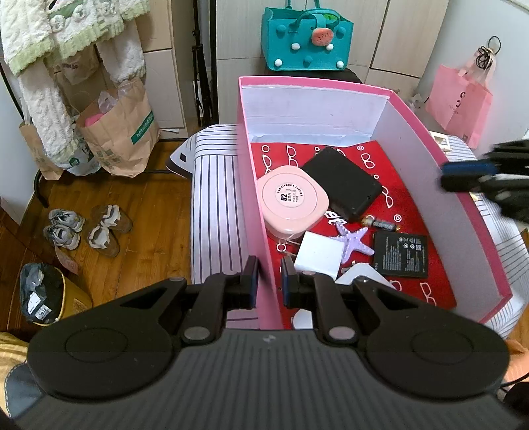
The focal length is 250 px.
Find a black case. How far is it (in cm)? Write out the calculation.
Location: (344, 184)
Opposite edges: (310, 159), (369, 207)
Apparent size = sqrt((369 - 310)**2 + (207 - 159)**2) = 76 px
Actual size ~ 8.8 cm
Distance from the camera = focal length * actual size / apparent size = 250 * 8.8 / 76 = 28.9 cm
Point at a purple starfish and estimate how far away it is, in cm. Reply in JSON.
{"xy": [352, 240], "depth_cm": 24.0}
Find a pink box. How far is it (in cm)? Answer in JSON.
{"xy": [430, 142], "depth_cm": 22.8}
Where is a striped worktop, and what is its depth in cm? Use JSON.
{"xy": [215, 212], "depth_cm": 26.8}
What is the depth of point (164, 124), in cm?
117.1
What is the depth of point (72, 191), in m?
1.043
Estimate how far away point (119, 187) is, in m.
1.084
